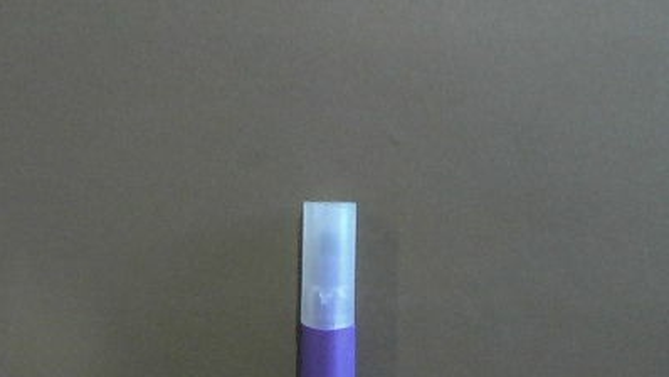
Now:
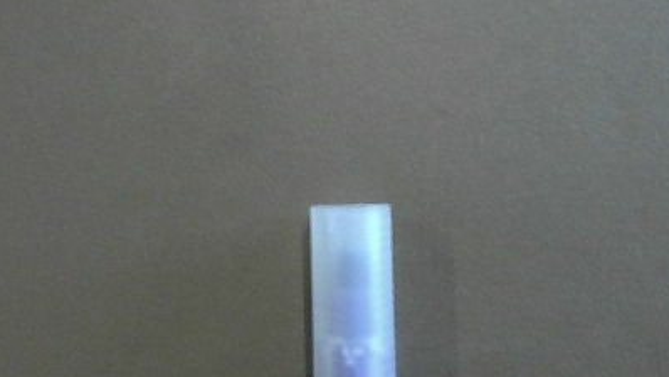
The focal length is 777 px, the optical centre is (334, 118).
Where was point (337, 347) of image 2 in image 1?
[316, 292]
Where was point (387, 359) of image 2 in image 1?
[349, 301]
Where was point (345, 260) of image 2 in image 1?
[325, 237]
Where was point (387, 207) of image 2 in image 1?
[354, 205]
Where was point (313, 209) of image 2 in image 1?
[305, 203]
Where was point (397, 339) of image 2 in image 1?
[358, 291]
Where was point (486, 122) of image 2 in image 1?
[425, 150]
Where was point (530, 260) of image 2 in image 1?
[449, 243]
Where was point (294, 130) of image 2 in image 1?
[297, 150]
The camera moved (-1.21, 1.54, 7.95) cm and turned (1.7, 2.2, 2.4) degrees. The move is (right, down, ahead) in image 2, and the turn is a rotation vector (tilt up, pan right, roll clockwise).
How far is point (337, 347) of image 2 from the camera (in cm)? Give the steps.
In image 1: (316, 292)
Lens distortion: small
Without the rotation = (316, 292) rotated by (-1.7, -2.2, -2.4) degrees = (294, 318)
Parallax in x = 294 - 337 = -43 px
Pixels from centre = 294 - 334 = -40 px
Depth = (focal length * move right - pixels from centre * move ahead) / parallax = (777 * (-1.21) - (-40) * 7.95) / (-43) = (-940.17 - (-318)) / (-43) = -622.17 / (-43) = 14.5 cm
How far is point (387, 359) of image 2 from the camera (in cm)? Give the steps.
In image 1: (349, 301)
Lens distortion: small
Without the rotation = (349, 301) rotated by (-1.7, -2.2, -2.4) degrees = (327, 325)
Parallax in x = 327 - 387 = -60 px
Pixels from centre = 327 - 334 = -7 px
Depth = (focal length * move right - pixels from centre * move ahead) / parallax = (777 * (-1.21) - (-7) * 7.95) / (-60) = (-940.17 - (-55.65)) / (-60) = -884.52 / (-60) = 14.7 cm
